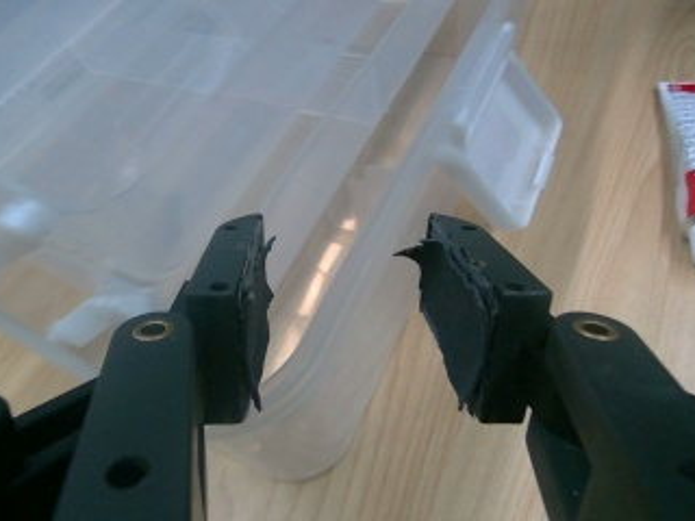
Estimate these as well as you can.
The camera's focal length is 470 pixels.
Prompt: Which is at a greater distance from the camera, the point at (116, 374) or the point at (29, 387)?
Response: The point at (29, 387).

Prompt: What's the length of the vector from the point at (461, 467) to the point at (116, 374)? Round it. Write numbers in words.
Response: Seventeen centimetres.

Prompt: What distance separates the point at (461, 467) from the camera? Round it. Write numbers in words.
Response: Nineteen centimetres.

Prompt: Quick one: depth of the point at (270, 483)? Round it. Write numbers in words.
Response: Twenty centimetres.

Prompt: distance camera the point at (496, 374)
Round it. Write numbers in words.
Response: Eight centimetres.

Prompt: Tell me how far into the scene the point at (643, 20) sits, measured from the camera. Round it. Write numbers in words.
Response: Thirty-four centimetres.

